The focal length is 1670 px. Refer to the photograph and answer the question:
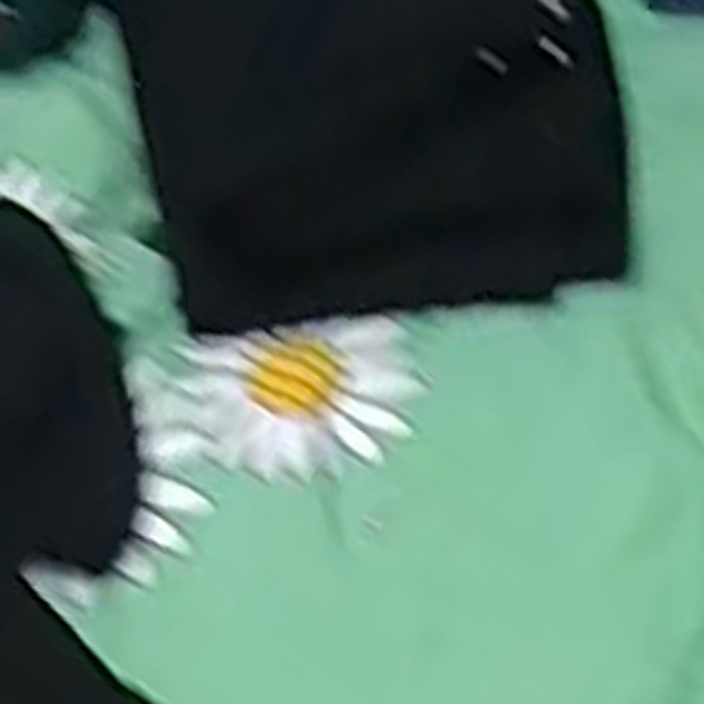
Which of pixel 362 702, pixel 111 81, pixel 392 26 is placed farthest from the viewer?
pixel 111 81

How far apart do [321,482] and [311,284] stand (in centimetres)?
9.0

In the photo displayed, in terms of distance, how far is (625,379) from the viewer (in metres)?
0.689

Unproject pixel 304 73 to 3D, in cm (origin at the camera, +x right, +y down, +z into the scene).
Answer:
(-1.9, -11.3, 69.0)

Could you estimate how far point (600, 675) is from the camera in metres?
0.624

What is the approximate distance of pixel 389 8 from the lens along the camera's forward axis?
68.4cm

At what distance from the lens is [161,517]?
0.662m

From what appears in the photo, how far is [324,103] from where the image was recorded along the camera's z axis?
2.266 feet

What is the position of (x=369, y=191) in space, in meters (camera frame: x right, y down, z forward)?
(0.008, -0.067, 0.700)

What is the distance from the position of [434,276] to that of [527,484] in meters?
0.103

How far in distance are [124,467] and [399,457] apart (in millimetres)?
110

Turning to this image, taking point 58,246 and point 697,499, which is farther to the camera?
point 58,246

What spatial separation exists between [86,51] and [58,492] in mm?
230

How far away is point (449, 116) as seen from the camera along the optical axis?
0.690 m

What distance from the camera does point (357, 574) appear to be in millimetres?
653

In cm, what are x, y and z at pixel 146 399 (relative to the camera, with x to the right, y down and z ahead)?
(-8.3, 2.0, 69.0)

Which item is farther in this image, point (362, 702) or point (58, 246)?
point (58, 246)

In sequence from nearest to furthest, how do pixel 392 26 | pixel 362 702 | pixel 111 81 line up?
pixel 362 702
pixel 392 26
pixel 111 81

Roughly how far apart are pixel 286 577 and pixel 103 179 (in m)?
0.210

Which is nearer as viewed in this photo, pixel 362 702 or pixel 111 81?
pixel 362 702

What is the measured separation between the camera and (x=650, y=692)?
62.0 cm

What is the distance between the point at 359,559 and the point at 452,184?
0.533ft

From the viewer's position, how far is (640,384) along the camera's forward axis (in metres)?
0.686
